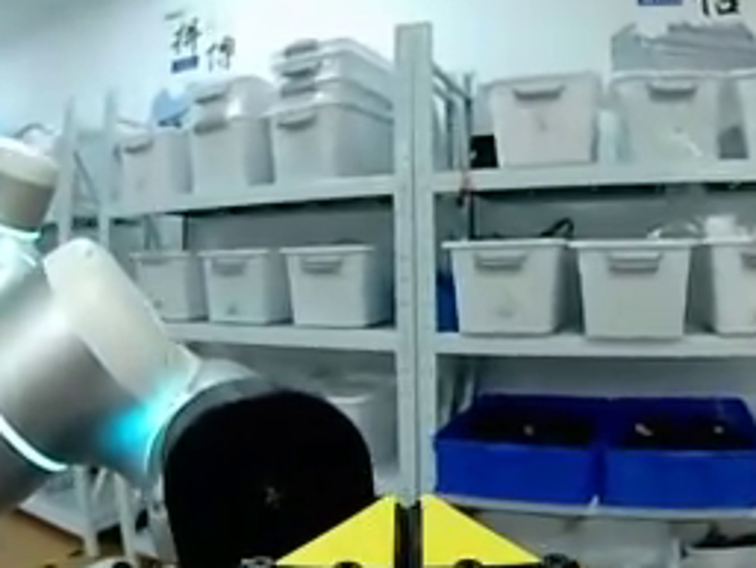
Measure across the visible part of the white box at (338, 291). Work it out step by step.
Actual size ≈ 22.8 cm
Opposite edges: (338, 245), (338, 325)
Size in pixels = 325 - 245 = 80 px
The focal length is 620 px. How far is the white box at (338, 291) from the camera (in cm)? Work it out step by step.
Depth = focal length × actual size / size in pixels = 620 × 22.8 / 80 = 176.7 cm
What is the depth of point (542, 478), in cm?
146.0
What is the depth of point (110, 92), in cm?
202.3
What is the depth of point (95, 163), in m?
2.16
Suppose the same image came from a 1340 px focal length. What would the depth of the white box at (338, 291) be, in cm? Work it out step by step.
Depth = focal length × actual size / size in pixels = 1340 × 22.8 / 80 = 381.9 cm
